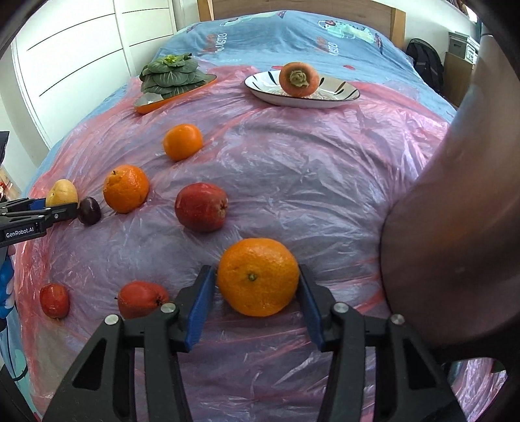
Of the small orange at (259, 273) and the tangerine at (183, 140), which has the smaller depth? The small orange
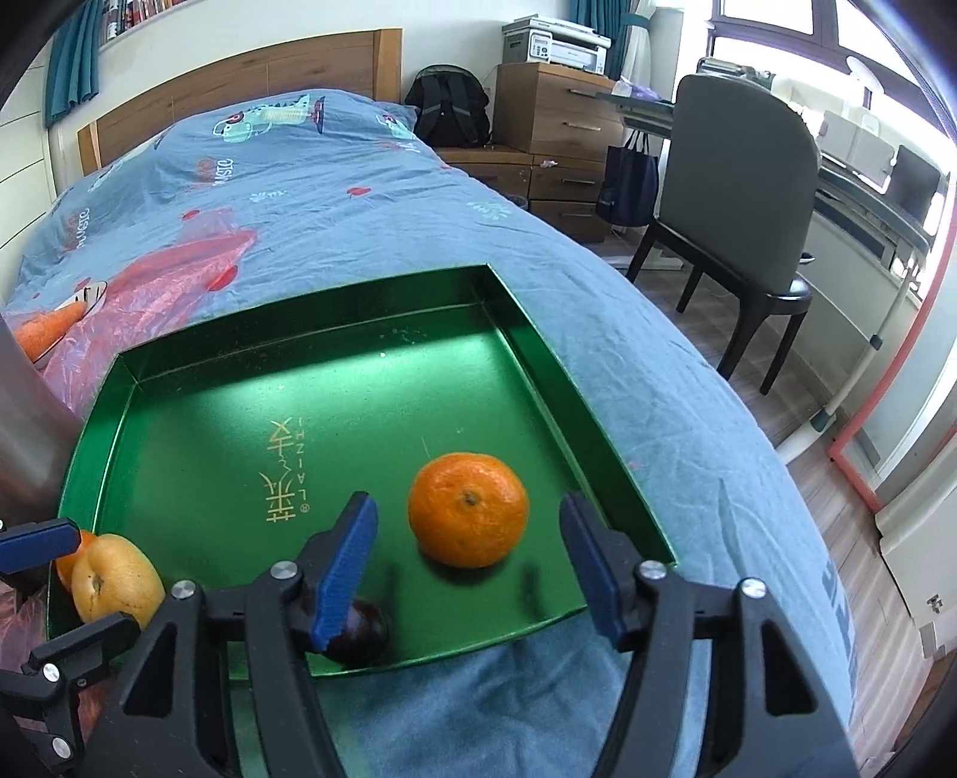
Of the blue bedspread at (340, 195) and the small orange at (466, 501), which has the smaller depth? The small orange
